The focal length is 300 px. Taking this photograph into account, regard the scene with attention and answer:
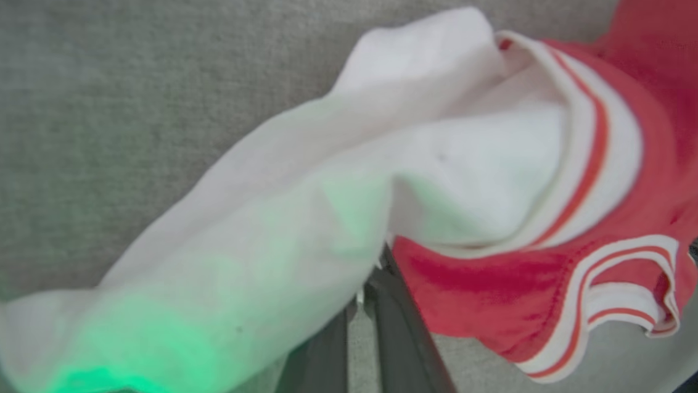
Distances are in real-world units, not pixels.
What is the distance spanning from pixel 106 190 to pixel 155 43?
1.42 inches

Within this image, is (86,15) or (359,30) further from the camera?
(359,30)

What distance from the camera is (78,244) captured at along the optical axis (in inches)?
2.80

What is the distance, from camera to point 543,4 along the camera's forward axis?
0.371 feet

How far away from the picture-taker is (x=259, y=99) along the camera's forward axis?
8.0 cm

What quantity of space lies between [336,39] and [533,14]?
0.277 feet

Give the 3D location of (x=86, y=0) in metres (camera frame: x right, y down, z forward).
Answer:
(-0.057, -0.043, 0.063)

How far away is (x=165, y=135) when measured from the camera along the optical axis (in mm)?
74

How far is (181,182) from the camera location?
0.08 meters

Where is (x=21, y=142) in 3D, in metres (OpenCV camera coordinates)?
(-0.070, -0.011, 0.064)

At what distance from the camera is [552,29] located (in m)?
0.12

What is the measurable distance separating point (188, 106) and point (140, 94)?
1.0 centimetres

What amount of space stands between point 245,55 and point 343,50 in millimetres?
27

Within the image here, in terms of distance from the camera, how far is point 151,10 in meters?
0.07

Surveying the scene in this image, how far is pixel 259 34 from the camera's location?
0.08 metres

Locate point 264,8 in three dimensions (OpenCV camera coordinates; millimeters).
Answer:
(-22, -49, 77)

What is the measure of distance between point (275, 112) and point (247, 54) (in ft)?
0.05

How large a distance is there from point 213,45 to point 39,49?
0.04 meters

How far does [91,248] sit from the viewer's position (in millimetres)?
72
